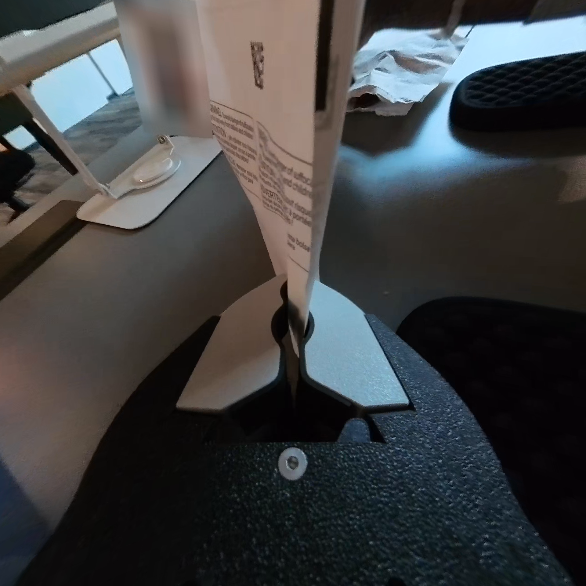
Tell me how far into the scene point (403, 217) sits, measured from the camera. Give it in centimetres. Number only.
21.7
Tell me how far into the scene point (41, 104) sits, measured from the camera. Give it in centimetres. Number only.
320.1
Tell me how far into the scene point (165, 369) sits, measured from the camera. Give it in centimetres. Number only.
7.5
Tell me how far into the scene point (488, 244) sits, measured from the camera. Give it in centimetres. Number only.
18.2
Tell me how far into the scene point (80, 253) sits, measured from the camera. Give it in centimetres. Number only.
30.9
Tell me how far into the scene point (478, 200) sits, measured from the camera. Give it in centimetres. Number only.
20.7
